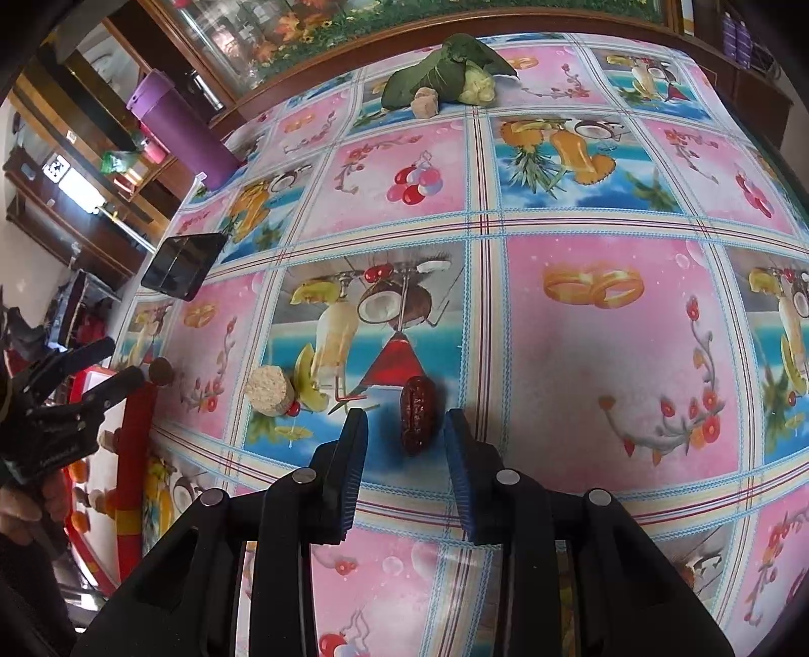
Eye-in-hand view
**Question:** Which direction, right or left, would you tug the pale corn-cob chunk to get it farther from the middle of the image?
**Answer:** Left.

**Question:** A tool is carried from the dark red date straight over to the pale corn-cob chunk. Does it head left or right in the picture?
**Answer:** Left.

